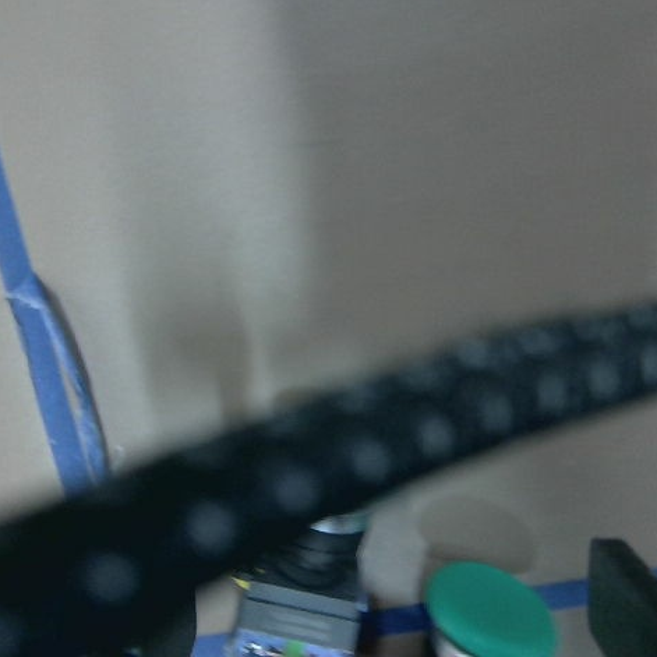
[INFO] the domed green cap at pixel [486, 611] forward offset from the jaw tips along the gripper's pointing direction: 24 millimetres
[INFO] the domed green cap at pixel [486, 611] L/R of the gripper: right
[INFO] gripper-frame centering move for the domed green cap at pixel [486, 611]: right: 31 millimetres / down: 29 millimetres
